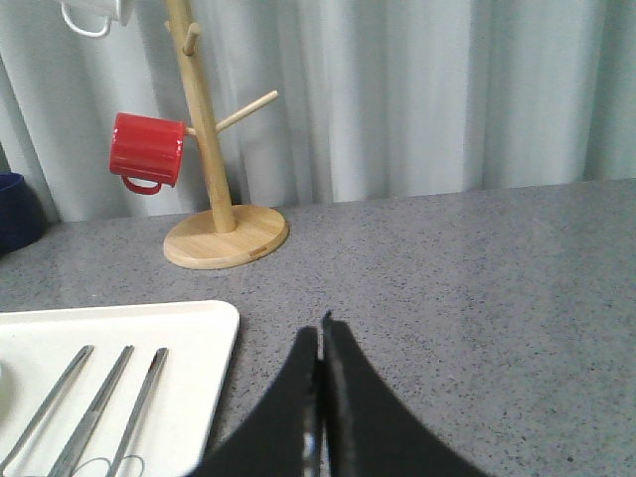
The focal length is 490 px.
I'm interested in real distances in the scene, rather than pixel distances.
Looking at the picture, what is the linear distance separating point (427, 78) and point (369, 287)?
0.925 ft

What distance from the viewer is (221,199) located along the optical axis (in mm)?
567

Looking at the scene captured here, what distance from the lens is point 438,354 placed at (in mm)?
386

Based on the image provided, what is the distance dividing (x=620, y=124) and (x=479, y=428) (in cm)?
48.9

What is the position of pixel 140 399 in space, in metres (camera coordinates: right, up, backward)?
(-0.130, -0.129, -0.367)

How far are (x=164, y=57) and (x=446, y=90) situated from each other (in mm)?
343

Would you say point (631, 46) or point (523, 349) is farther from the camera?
point (631, 46)

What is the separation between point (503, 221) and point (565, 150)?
5.79 inches

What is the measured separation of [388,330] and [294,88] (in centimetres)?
34.2

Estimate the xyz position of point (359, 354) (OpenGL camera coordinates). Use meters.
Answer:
(0.009, -0.025, -0.095)

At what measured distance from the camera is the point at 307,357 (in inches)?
3.76

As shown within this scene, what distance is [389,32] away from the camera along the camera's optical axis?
58.1cm

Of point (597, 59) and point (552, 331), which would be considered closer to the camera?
point (552, 331)

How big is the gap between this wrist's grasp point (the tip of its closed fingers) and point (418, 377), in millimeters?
273

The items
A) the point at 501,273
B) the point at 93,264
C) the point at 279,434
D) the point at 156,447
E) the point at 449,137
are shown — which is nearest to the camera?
the point at 279,434

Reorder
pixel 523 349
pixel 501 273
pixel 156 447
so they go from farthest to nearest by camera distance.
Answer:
pixel 501 273 → pixel 523 349 → pixel 156 447

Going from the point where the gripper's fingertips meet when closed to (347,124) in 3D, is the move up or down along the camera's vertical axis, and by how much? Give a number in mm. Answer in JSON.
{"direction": "up", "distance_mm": 161}

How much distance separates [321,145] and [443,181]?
170 millimetres

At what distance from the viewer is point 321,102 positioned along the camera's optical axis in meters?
0.62

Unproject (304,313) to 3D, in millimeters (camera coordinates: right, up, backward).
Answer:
(-9, -79, -448)

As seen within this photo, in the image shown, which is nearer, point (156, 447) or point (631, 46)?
point (156, 447)

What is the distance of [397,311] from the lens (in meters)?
0.44

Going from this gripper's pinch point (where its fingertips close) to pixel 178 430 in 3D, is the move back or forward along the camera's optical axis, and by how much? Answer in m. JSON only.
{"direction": "forward", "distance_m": 0.224}

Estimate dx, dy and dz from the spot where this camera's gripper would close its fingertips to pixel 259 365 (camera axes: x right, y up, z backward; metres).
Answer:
(-0.047, -0.079, -0.277)

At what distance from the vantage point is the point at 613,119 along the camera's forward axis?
24.66 inches

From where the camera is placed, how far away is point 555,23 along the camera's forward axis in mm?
566

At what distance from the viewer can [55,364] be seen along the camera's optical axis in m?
0.42
